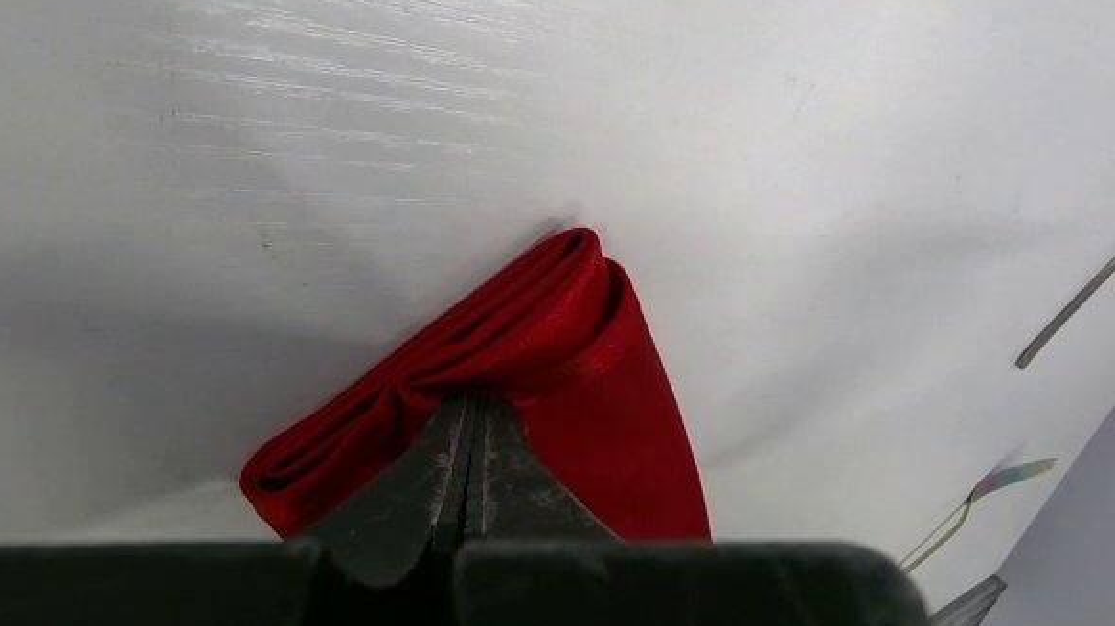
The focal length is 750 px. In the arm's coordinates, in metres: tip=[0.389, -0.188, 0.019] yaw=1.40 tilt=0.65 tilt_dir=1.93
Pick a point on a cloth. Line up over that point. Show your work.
Cloth: at (550, 337)
Where the gripper would land: (455, 383)
Error right in the image ≈ 0.014 m
Error up in the image ≈ 0.014 m
Image right, in the arm's axes = (cos(yaw), sin(yaw)) = (cos(1.40), sin(1.40)) = (0.170, 0.985)
Image up, in the arm's axes = (-sin(yaw), cos(yaw)) = (-0.985, 0.170)
Move = error right * image right + error up * image up = 0.014 * (0.170, 0.985) + 0.014 * (-0.985, 0.170) = (-0.011, 0.016) m
Target = tip + move = (0.389, -0.188) + (-0.011, 0.016) = (0.378, -0.172) m
Distance to move = sqrt((-0.011)^2 + 0.016^2) = 0.019 m
Already lined up (within 0.02 m)? 0.019 < 0.02, so yes
